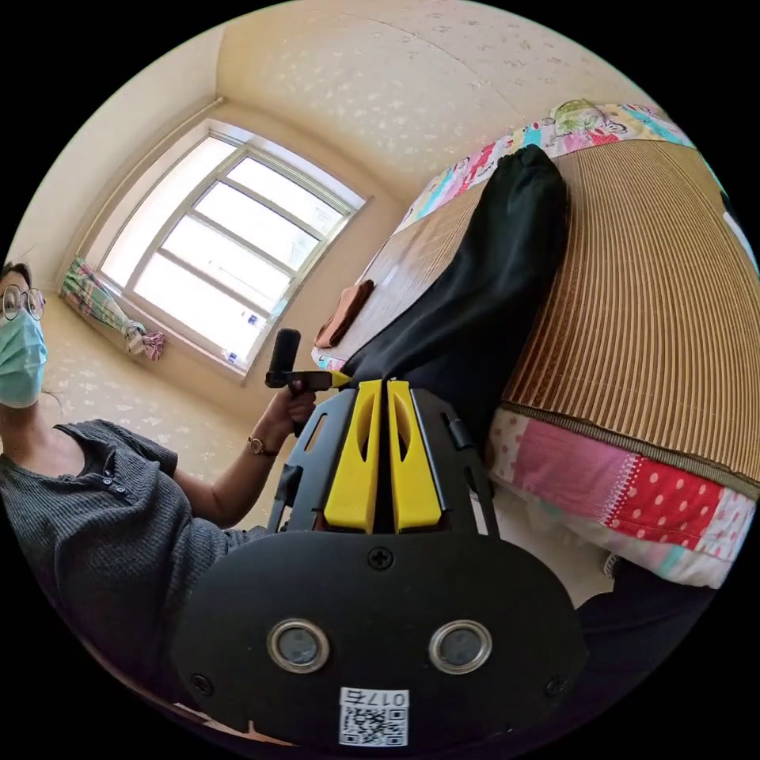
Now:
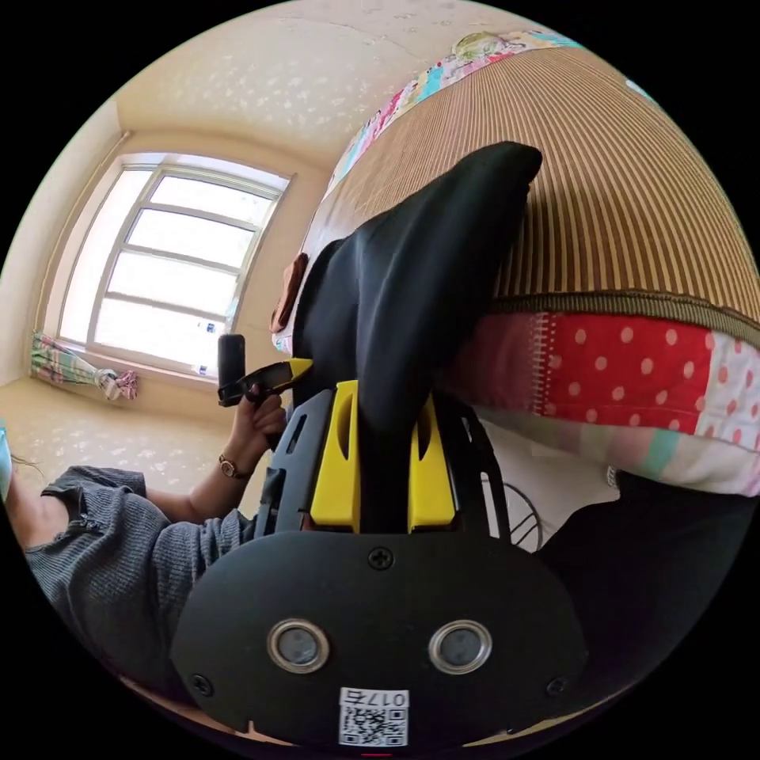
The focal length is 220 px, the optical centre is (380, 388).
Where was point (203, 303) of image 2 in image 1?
[251, 293]
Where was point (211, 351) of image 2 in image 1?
[247, 343]
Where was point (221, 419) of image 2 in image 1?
[234, 410]
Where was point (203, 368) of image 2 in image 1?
[233, 356]
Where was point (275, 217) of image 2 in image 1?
[344, 233]
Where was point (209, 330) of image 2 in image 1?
[250, 321]
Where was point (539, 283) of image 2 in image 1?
[639, 429]
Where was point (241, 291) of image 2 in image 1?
[293, 295]
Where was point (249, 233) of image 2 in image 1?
[314, 241]
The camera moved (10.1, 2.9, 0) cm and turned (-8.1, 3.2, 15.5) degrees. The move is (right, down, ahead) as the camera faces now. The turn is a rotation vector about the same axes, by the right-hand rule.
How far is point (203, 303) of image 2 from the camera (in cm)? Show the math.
Same point in image 1: (251, 293)
Lens distortion: too large to triangulate
Estimated depth ≈ 131.7 cm
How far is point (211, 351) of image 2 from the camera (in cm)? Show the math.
Same point in image 1: (247, 343)
Lens distortion: too large to triangulate
Estimated depth ≈ 139.7 cm
